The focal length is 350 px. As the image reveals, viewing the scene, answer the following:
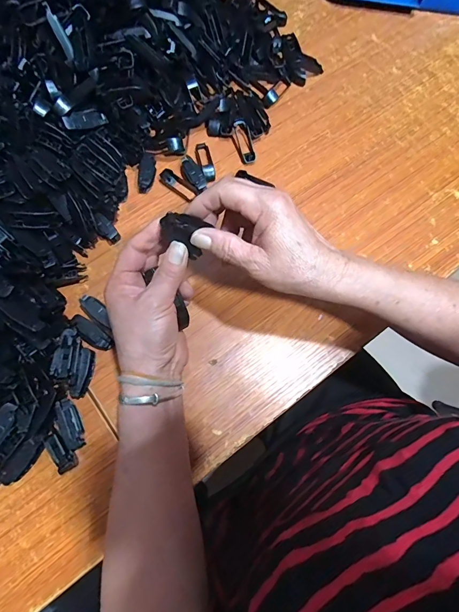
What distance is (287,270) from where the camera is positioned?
10.81 inches

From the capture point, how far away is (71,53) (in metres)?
0.368

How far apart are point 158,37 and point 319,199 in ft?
0.861

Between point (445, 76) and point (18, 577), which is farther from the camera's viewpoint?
point (445, 76)

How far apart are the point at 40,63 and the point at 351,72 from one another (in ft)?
1.293

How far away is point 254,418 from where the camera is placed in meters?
0.364

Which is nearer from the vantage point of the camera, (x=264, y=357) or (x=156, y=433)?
(x=156, y=433)

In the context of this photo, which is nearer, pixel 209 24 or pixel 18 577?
pixel 18 577

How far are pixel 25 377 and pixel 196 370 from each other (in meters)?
0.166

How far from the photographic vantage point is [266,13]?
1.632 ft

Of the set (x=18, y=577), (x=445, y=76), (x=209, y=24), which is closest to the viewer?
(x=18, y=577)

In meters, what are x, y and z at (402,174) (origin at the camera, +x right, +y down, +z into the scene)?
(0.219, -0.167, 0.446)

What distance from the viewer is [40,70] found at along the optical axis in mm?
374

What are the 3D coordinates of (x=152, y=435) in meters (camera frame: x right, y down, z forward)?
(-0.062, 0.104, 0.281)

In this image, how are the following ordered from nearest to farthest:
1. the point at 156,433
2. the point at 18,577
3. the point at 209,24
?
the point at 156,433, the point at 18,577, the point at 209,24

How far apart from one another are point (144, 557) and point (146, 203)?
1.170 feet

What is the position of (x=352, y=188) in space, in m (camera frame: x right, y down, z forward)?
(0.154, -0.148, 0.440)

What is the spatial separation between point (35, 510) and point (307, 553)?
263 mm

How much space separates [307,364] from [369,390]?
0.152m

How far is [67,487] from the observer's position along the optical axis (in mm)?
344

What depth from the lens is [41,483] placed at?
13.52 inches

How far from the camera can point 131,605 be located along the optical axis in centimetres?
24.5

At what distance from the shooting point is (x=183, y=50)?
0.430 meters
